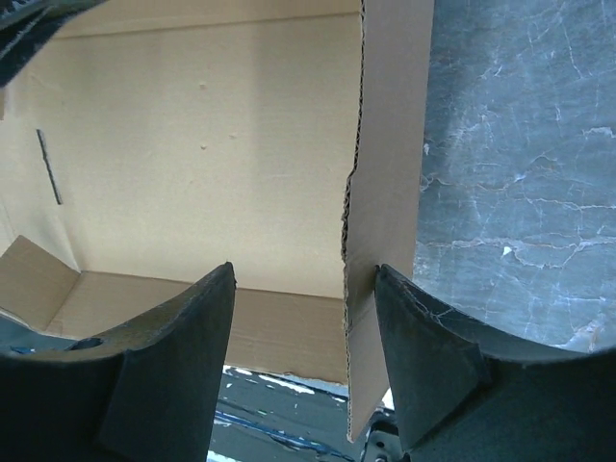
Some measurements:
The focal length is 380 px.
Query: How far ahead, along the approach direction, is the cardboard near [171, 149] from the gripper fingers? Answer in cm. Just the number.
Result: 12.5
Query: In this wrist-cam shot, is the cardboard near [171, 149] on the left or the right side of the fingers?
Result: left
